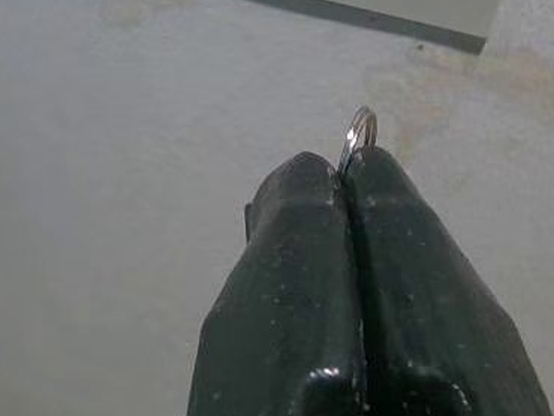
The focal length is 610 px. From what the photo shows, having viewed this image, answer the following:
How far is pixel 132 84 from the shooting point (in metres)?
0.440

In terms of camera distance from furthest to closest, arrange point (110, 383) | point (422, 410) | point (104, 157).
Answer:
1. point (110, 383)
2. point (104, 157)
3. point (422, 410)

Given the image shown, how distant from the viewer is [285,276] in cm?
6.6

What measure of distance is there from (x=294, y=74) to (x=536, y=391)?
1.104 feet

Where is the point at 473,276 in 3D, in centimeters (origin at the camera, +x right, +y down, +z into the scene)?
(2.2, 0.8, 7.0)

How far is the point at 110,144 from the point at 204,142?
0.284 ft

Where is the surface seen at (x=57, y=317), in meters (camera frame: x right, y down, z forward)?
(-0.208, 0.102, 0.591)

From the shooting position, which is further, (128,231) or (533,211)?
(128,231)

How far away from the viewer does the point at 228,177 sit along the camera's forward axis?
0.439m

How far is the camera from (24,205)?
0.546 metres

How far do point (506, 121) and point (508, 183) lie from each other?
0.038 metres

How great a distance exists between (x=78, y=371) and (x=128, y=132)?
0.275 m

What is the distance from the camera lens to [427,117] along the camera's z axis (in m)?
0.359

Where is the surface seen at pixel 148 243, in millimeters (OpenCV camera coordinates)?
(-104, 27, 499)

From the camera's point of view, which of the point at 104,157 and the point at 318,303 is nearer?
the point at 318,303

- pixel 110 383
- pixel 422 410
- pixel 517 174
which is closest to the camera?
pixel 422 410

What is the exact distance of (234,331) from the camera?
63 mm

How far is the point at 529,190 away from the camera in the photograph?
13.93 inches

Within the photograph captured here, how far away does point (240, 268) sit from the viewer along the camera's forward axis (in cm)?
7.1

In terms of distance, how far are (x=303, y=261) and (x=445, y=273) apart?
0.62 inches

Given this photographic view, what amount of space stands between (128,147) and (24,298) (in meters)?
0.229

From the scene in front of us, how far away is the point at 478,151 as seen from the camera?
0.356 m

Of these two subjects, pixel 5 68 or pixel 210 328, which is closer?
pixel 210 328
